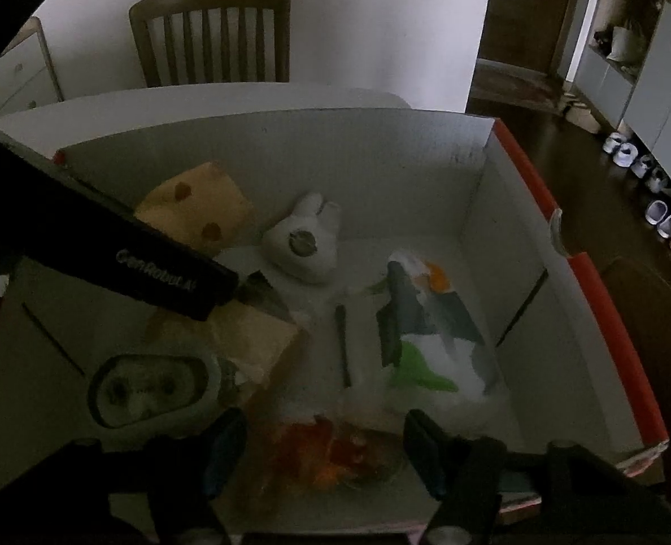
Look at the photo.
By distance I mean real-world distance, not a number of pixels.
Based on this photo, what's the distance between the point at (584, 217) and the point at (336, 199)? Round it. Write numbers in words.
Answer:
One hundred sixty centimetres
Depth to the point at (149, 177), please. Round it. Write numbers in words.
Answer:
Twenty-four centimetres
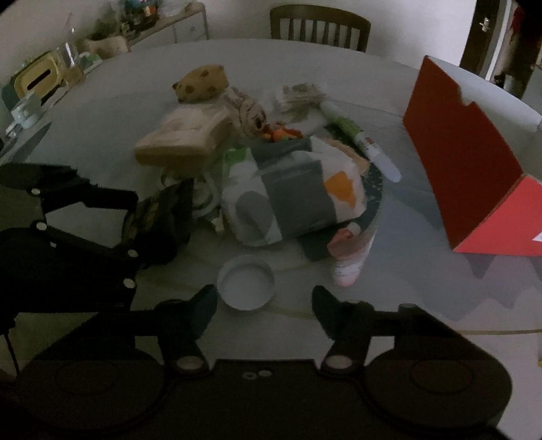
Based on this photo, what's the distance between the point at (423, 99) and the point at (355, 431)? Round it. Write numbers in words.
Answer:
Thirty-one centimetres
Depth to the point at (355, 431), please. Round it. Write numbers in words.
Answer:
Three centimetres
